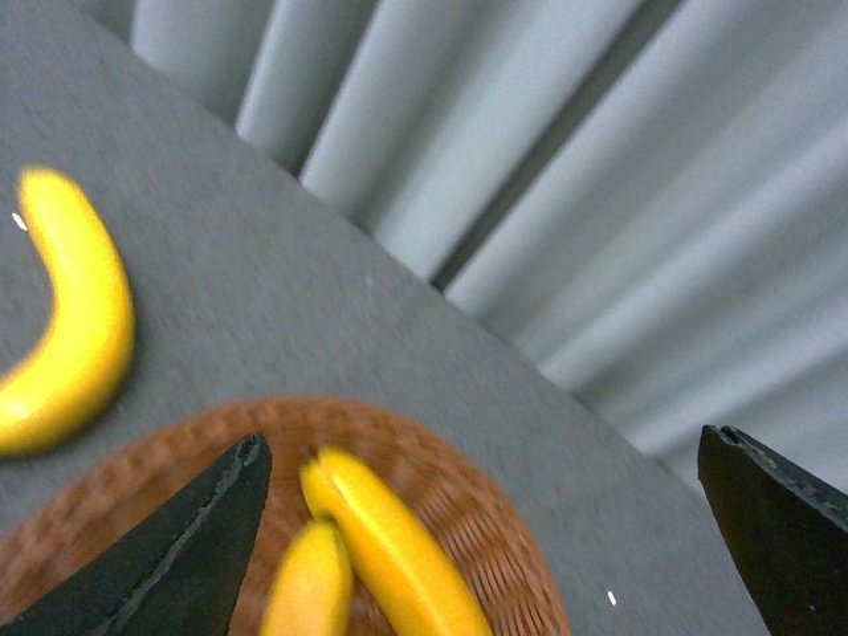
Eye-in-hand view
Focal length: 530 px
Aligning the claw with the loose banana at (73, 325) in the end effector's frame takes 18.6 cm to the left and 6.3 cm down.
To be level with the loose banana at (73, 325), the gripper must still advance 15.2 cm.
